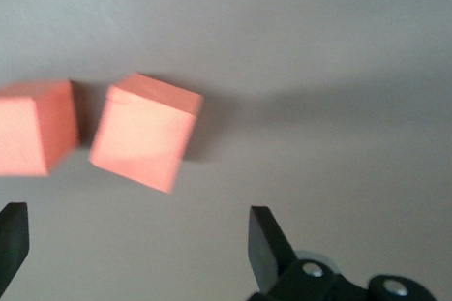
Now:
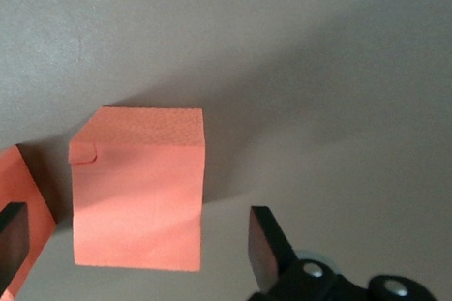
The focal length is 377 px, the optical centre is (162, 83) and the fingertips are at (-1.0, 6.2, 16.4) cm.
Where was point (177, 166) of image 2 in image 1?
[174, 123]
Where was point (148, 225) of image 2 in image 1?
[142, 152]
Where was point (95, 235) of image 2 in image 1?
[107, 147]
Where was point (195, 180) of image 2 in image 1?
[181, 134]
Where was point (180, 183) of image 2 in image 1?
[172, 133]
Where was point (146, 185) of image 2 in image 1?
[149, 127]
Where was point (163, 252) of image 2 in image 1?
[146, 172]
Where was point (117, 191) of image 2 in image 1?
[131, 125]
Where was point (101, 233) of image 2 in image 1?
[111, 147]
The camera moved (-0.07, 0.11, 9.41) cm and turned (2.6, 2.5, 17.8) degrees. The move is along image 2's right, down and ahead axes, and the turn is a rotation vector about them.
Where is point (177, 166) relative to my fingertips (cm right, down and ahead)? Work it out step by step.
Same point in image 1: (174, 123)
Lens distortion: small
Corrected for the turn = (174, 123) rotated by (-2.6, -2.5, -17.8) degrees = (172, 137)
Parallax in y = 137 − 166 = -29 px
Pixels from centre = 137 − 83 = 54 px
Depth = (focal length × move down − pixels from centre × move ahead) ÷ parallax = (377 × 0.11 − 54 × 9.41) ÷ (-29) = (41.47 − 508.14) ÷ (-29) = -466.67 ÷ (-29) = 16.1 cm
Right of the camera = (x − centre x) × depth ÷ focal length = (177 − 162) × 16.1 ÷ 377 = 0.6 cm
Down from the camera = (y − centre y) × depth ÷ focal length = (166 − 83) × 16.1 ÷ 377 = 3.5 cm
Offset = (right, down, depth) − fingertips = (0.6, 3.5, 16.1) − (-1.0, 6.2, 16.4) = (1.6, -2.7, -0.3) cm
If I closed now, would that point be between the fingertips? no
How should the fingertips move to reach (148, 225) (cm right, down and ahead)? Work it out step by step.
Same point in image 1: (142, 152)
Lens distortion: small
Corrected for the turn = (142, 152) rotated by (-2.6, -2.5, -17.8) degrees = (150, 175)
Parallax in y = 175 − 225 = -50 px
Pixels from centre = 175 − 83 = 92 px
Depth = (focal length × move down − pixels from centre × move ahead) ÷ parallax = (377 × 0.11 − 92 × 9.41) ÷ (-50) = (41.47 − 865.72) ÷ (-50) = -824.25 ÷ (-50) = 16.5 cm
Right of the camera = (x − centre x) × depth ÷ focal length = (148 − 162) × 16.5 ÷ 377 = -0.6 cm
Down from the camera = (y − centre y) × depth ÷ focal length = (225 − 83) × 16.5 ÷ 377 = 6.2 cm
Offset = (right, down, depth) − fingertips = (-0.6, 6.2, 16.5) − (-1.0, 6.2, 16.4) = (0.4, 0.0, 0.1) cm
If I closed now, would that point be between the fingertips? yes
